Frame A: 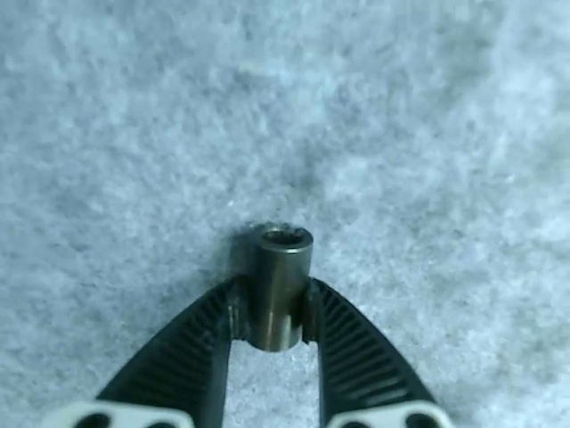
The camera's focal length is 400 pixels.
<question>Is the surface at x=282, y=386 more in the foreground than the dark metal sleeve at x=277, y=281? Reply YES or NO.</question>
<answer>NO.</answer>
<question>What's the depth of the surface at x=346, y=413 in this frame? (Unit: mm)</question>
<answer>~77 mm.</answer>
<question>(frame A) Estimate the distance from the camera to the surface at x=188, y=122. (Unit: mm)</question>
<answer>~106 mm.</answer>
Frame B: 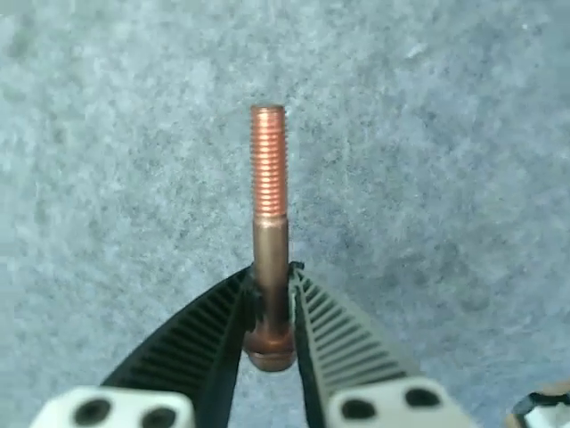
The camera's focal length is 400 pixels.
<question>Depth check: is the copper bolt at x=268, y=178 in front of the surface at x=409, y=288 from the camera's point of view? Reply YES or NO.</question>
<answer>YES.</answer>
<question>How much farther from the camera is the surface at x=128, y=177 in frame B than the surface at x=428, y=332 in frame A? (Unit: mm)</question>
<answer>24 mm.</answer>
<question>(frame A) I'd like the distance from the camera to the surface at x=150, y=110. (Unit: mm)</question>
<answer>~104 mm.</answer>
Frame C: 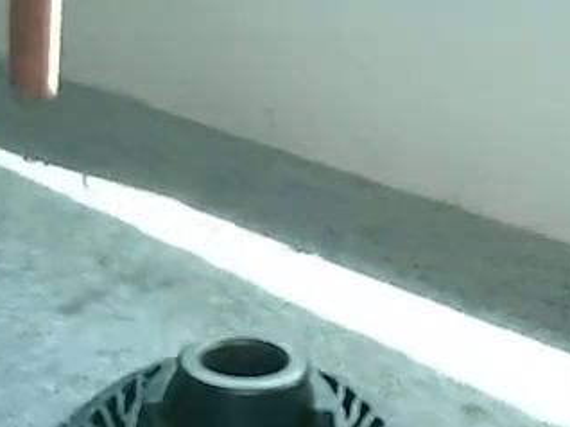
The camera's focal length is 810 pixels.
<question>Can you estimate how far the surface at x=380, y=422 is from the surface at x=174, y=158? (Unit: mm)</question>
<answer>~449 mm.</answer>
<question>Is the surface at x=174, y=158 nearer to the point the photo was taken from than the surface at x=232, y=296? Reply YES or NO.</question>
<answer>NO.</answer>
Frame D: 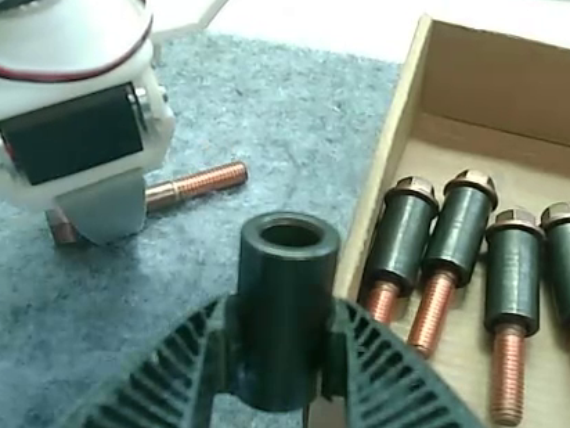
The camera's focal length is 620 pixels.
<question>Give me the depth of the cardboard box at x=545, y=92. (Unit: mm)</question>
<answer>~246 mm.</answer>
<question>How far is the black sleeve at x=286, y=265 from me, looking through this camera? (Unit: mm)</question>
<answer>~115 mm.</answer>
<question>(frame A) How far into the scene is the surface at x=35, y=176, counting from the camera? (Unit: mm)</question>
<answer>~110 mm.</answer>
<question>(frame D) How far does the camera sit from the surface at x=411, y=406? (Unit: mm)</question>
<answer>~96 mm.</answer>
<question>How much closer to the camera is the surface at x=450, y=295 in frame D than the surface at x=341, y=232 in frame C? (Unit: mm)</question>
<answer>259 mm.</answer>
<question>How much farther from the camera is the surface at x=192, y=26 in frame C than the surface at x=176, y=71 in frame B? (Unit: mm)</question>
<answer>440 mm.</answer>
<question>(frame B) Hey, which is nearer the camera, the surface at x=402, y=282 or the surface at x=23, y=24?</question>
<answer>The surface at x=23, y=24.</answer>
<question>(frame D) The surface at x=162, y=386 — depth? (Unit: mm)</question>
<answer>~101 mm.</answer>
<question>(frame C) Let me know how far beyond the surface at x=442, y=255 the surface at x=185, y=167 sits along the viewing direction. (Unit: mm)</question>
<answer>~79 mm.</answer>
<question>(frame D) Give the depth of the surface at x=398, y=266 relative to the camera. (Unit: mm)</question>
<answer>~209 mm.</answer>
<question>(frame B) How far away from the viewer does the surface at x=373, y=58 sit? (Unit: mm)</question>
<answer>~138 mm.</answer>
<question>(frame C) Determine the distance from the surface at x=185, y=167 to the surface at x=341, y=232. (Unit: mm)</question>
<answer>~125 mm.</answer>
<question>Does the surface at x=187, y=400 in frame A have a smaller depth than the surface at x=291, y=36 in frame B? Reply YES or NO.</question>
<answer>YES.</answer>
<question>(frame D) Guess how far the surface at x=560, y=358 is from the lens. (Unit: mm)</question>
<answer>~208 mm.</answer>
